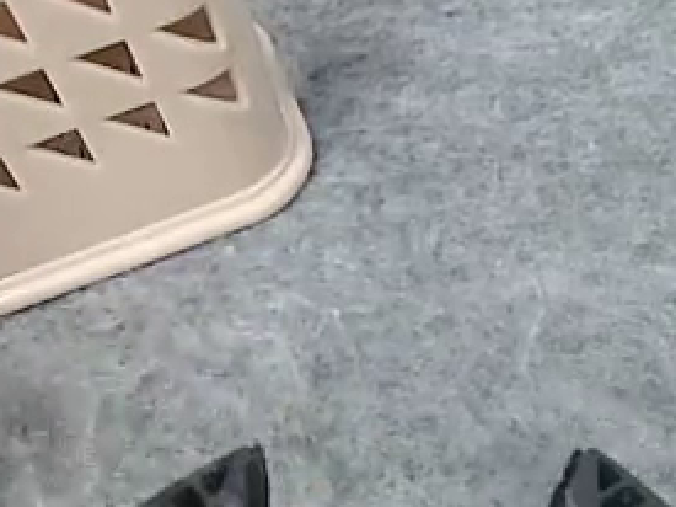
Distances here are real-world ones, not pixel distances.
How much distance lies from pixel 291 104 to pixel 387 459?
0.300ft

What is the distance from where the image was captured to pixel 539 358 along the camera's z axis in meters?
0.206

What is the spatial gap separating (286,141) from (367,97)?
0.096ft

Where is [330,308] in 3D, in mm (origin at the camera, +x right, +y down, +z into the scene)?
(-2, 11, 226)

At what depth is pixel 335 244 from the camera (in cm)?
23.7

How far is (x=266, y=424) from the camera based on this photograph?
212 mm

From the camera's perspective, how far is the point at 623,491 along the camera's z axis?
12.1 centimetres

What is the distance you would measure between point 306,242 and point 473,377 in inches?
2.08

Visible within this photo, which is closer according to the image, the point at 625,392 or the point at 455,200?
the point at 625,392

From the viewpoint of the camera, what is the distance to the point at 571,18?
0.263 meters

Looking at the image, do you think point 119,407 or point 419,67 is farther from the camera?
point 419,67

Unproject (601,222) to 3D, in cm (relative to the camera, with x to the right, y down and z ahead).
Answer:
(5.3, -0.6, 22.4)

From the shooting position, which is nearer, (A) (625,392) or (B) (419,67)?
(A) (625,392)

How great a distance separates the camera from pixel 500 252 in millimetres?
225

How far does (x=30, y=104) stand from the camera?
220 millimetres

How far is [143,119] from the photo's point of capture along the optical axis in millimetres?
232

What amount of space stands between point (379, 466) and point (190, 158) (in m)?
0.079

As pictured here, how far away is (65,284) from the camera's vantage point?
9.51 inches

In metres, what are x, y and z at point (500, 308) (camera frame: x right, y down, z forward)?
(0.032, 0.011, 0.216)
